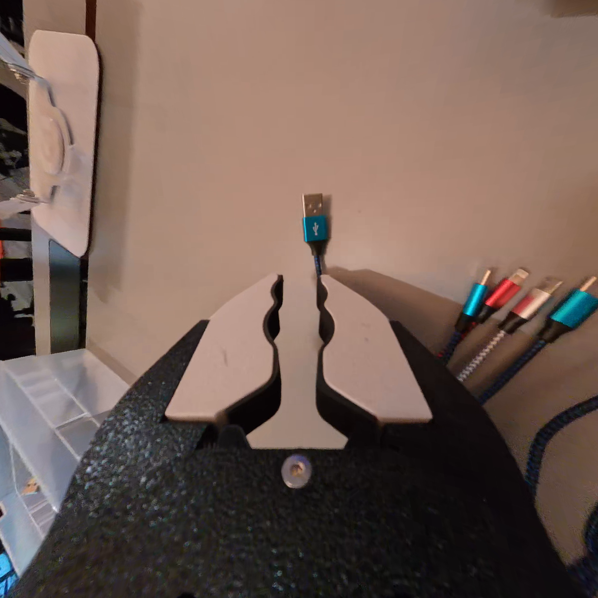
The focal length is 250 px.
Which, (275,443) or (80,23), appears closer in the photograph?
(275,443)

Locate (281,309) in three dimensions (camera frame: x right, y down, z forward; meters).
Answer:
(-0.013, 0.008, 0.183)

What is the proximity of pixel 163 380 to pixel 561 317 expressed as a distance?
0.497ft

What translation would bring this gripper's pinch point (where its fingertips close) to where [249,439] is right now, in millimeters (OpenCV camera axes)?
(-42, 132, 73)

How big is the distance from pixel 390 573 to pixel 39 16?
54.2cm

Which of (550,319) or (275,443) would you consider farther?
(275,443)

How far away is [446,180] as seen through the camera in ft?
0.404

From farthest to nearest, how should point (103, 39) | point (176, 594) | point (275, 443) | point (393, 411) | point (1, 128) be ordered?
1. point (1, 128)
2. point (103, 39)
3. point (275, 443)
4. point (393, 411)
5. point (176, 594)

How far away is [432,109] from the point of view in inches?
4.80

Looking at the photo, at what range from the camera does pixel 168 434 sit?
5.9 centimetres

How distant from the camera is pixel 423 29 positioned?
11.9 cm

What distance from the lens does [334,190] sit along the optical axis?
0.151 meters

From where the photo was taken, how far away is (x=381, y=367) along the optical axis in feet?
0.248

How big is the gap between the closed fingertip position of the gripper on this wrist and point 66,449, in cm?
24.5

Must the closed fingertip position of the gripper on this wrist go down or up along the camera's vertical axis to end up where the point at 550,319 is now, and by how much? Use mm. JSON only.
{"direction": "down", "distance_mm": 19}

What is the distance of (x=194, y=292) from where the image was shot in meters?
0.225

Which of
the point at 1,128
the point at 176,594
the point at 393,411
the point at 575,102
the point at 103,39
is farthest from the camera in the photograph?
the point at 1,128

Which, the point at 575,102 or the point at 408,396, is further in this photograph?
the point at 575,102

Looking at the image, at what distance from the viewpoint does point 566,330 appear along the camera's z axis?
105mm

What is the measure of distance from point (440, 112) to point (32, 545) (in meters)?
0.559

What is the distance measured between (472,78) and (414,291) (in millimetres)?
100

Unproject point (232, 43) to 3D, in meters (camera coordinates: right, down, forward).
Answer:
(-0.045, -0.174, 0.171)

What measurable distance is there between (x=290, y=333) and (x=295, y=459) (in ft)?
0.428

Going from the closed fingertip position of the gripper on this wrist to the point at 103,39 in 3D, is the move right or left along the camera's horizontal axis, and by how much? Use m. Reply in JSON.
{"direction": "left", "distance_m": 0.185}

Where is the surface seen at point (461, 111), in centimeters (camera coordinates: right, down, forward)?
(7.5, -8.7, 11.6)

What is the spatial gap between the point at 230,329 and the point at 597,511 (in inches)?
7.10

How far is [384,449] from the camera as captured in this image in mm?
62
